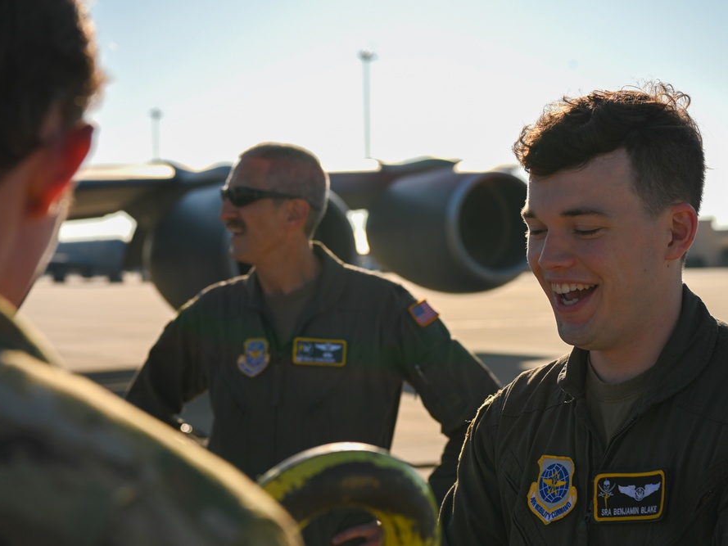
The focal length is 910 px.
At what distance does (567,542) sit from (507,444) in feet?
0.93

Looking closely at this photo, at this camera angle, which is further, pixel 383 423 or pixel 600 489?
pixel 383 423

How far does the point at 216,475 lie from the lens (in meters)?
0.68

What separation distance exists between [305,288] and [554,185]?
1719 millimetres

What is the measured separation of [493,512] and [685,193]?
2.74ft

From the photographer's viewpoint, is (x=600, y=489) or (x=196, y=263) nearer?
(x=600, y=489)

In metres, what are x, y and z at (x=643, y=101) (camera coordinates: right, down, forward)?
(0.62, -0.38, 2.00)

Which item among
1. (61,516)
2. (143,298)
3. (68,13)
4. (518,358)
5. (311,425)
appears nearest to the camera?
(61,516)

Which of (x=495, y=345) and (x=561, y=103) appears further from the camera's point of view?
(x=495, y=345)

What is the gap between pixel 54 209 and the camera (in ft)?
3.10

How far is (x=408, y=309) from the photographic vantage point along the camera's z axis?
3.38m

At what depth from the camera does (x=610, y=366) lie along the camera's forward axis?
78.8 inches

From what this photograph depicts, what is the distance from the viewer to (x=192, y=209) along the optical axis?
27.0ft

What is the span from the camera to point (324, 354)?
3.35 meters

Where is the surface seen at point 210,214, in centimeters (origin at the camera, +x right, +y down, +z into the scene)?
(-136, -52, 809)

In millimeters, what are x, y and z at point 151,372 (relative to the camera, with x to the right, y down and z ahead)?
(-795, 373, 3400)

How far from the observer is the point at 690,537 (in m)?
1.69

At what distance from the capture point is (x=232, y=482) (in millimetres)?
685

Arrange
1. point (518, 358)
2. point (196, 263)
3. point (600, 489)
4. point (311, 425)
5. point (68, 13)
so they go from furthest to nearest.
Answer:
point (518, 358) → point (196, 263) → point (311, 425) → point (600, 489) → point (68, 13)

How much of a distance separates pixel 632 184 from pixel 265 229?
79.2 inches

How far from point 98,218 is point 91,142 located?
1204 centimetres

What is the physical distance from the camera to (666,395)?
71.4 inches

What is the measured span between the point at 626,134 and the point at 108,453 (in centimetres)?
159
